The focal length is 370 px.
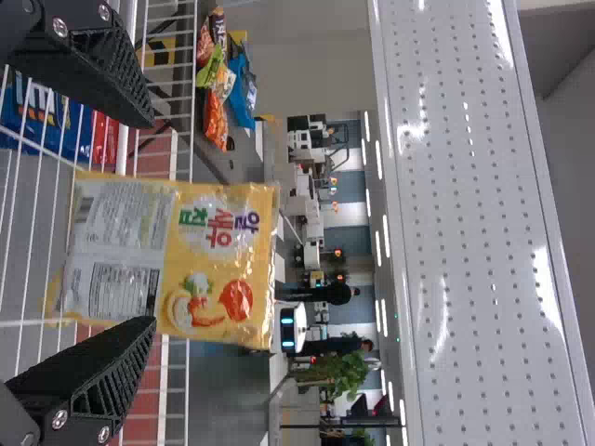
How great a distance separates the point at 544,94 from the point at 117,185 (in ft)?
8.658

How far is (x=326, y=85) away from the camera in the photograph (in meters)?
2.289

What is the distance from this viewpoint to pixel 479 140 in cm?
43.9

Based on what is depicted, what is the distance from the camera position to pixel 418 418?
38.2 cm

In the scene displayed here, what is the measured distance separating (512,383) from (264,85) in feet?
7.285

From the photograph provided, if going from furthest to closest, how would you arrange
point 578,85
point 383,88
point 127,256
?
1. point 578,85
2. point 383,88
3. point 127,256

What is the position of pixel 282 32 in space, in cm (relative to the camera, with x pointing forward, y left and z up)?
(196.0, 10.5, 101.9)

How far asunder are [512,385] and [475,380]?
0.123 feet

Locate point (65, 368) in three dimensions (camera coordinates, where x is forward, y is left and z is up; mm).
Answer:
(115, 75, -47)

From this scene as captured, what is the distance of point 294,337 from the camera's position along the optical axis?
4240 mm

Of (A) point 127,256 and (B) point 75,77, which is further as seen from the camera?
(A) point 127,256

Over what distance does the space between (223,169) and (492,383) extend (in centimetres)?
135.2

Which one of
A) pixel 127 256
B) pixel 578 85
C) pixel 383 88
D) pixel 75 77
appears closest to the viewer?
pixel 75 77

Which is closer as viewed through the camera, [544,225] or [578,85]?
[544,225]

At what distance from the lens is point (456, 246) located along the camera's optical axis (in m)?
0.416

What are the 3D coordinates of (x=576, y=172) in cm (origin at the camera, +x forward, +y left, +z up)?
(205.3, -155.7, 27.6)

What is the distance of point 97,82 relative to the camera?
115mm

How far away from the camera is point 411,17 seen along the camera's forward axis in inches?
19.00

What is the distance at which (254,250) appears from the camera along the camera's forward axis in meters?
0.404

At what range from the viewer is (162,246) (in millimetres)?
381

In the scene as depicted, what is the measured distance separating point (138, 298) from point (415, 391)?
30.5 centimetres

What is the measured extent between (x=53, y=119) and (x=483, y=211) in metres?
0.512

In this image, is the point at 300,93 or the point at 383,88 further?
the point at 300,93
